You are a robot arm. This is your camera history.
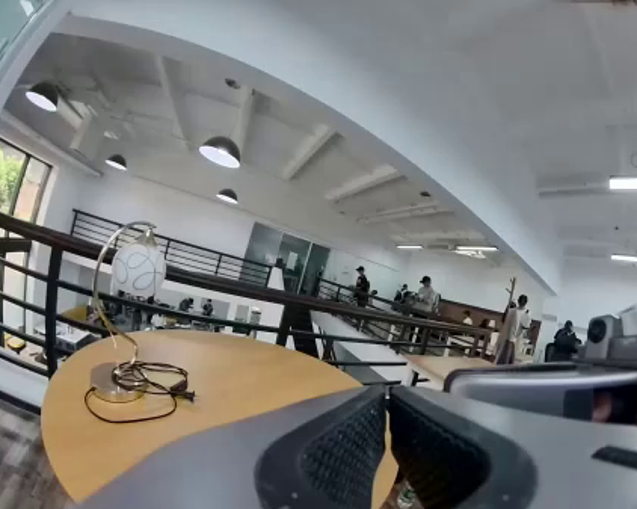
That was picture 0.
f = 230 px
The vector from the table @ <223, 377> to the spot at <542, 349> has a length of 6.1 m.
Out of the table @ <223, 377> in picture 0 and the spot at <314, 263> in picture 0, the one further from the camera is the spot at <314, 263> in picture 0.
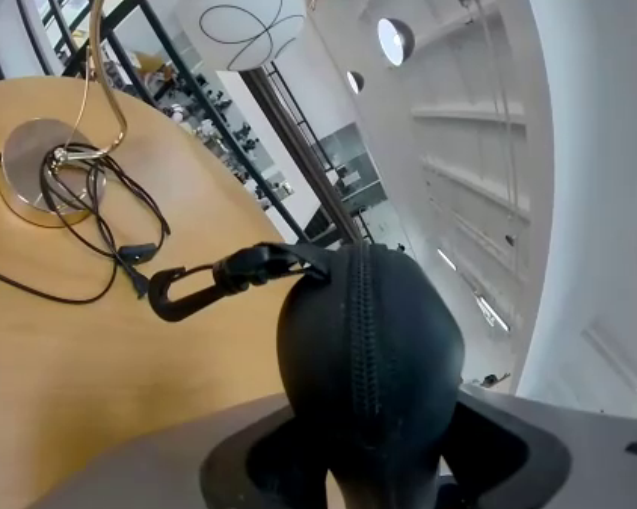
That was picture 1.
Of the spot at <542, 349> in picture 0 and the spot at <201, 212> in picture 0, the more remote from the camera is the spot at <201, 212> in picture 0.
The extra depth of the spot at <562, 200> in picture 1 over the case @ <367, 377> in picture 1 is 0.9 m.
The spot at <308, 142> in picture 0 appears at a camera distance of 4.6 m.
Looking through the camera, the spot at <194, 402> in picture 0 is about 0.5 m away.
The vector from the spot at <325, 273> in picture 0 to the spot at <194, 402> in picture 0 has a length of 6.1 m.
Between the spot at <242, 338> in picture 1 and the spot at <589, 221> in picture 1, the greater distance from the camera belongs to the spot at <589, 221> in picture 1.
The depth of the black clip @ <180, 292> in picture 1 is 0.3 m.
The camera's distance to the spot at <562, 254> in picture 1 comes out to 1.1 m.
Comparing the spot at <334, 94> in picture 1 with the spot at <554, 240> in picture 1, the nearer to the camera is the spot at <554, 240> in picture 1.
